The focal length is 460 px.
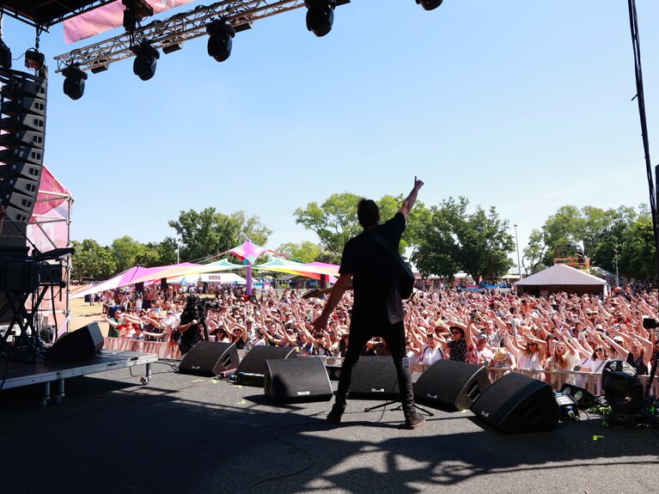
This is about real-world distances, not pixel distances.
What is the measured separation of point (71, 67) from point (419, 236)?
3826 cm

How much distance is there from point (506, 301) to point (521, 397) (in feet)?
42.9

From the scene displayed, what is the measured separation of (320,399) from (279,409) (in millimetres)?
451

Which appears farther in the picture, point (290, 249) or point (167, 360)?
point (290, 249)

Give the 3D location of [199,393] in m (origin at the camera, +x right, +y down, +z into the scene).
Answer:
(-1.34, 1.51, 4.76)

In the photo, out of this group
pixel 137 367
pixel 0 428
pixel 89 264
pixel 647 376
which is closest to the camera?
pixel 0 428

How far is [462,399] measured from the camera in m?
4.03

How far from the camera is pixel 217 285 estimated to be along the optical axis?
58.3 meters

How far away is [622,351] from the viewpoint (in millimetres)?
5698

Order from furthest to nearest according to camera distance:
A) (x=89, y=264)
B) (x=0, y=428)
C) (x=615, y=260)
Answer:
(x=89, y=264), (x=615, y=260), (x=0, y=428)

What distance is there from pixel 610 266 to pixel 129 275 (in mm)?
61181

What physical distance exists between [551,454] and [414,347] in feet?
13.5

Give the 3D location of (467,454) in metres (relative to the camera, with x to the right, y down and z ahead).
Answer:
(0.89, 1.34, 2.99)

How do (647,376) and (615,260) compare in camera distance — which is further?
(615,260)

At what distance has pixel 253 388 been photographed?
5054 millimetres

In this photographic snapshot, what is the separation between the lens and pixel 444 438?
3309 mm

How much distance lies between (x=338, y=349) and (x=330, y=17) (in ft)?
16.8

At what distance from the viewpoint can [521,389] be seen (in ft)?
11.3

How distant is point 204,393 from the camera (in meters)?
4.76

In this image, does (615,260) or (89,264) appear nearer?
(615,260)

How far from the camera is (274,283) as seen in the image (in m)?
67.7

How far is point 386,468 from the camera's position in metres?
2.76

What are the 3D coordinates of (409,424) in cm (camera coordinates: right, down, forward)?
(61, 136, 353)
